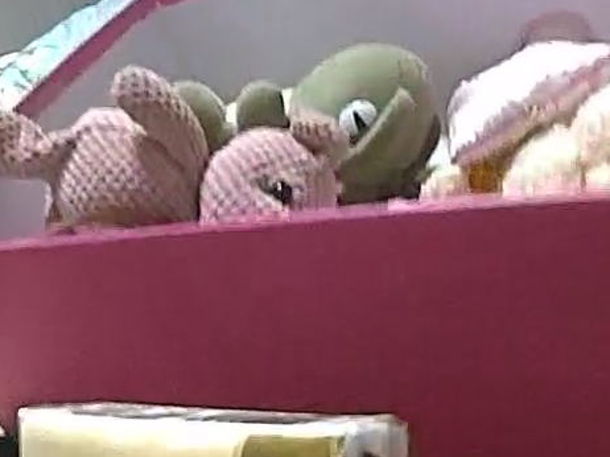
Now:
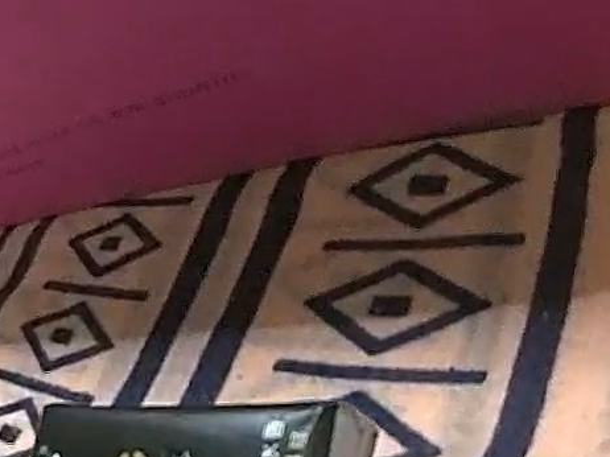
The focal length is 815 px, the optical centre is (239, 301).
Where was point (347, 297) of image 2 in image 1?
out of view
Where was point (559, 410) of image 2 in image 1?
out of view
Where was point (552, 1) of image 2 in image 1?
out of view
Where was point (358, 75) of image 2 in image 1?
[460, 456]
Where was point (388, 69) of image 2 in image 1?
out of view
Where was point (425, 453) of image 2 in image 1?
out of view
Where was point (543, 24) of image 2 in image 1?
out of view
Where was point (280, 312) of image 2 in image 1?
out of view
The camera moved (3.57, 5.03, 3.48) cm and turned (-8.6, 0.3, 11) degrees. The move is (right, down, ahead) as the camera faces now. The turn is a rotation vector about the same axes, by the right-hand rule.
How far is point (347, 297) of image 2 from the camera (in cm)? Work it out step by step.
In image 1: out of view, so can't triangulate
Depth by eye ≈ 18.0 cm
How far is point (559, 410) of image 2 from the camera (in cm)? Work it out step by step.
In image 1: out of view, so can't triangulate
Depth by eye ≈ 13.6 cm
